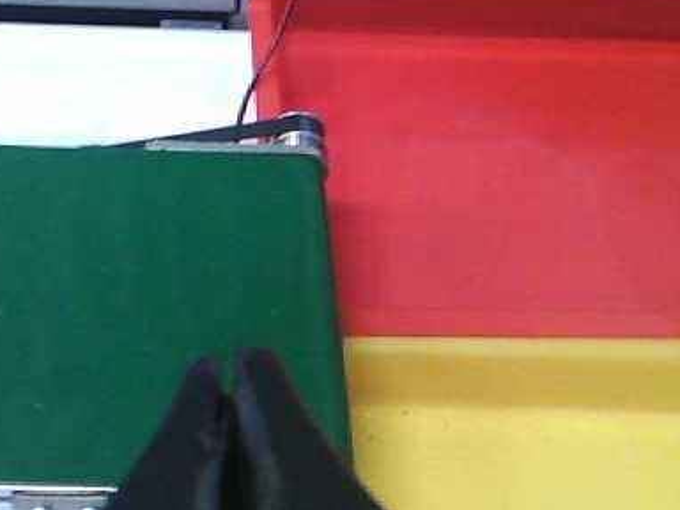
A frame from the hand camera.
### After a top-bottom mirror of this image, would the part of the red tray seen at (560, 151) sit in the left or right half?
right

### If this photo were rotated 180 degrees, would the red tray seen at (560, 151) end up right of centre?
no

